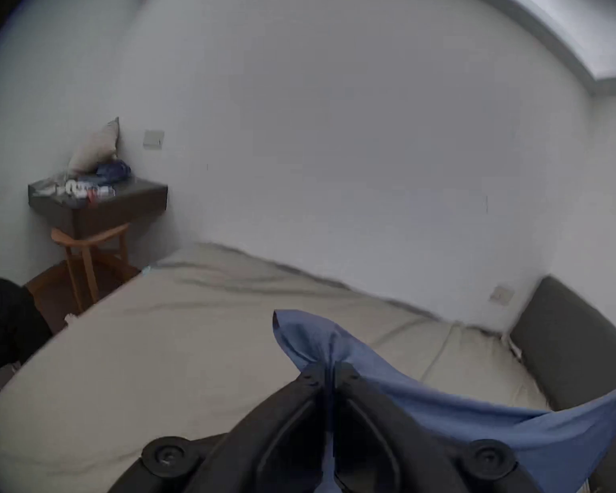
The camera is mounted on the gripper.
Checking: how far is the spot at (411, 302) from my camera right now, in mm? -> It's roughly 1061 mm from the lens.
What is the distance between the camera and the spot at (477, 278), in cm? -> Roughly 95.4 cm from the viewpoint.
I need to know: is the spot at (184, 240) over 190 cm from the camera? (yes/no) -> No.
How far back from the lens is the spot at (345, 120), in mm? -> It's roughly 880 mm from the lens.
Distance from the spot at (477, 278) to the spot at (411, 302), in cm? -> Around 38.6 cm, point to point.
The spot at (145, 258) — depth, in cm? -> Depth: 131.0 cm.
